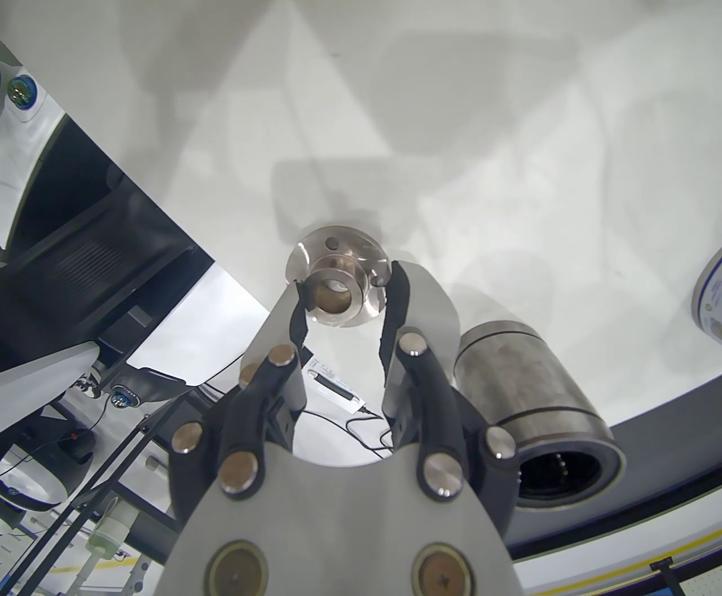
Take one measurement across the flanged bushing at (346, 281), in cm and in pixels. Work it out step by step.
True size ≈ 5.2 cm
Edges: (312, 231), (372, 319)
Size in the image = √((372 − 312)² + (319 − 231)²) = 107 px
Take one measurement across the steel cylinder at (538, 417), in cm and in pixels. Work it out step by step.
True size ≈ 8.5 cm
Edges: (490, 321), (581, 501)
Size in the image = √((581 − 490)² + (501 − 321)²) = 202 px
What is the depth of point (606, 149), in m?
0.101
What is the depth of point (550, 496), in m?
0.103
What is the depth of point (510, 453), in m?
0.064
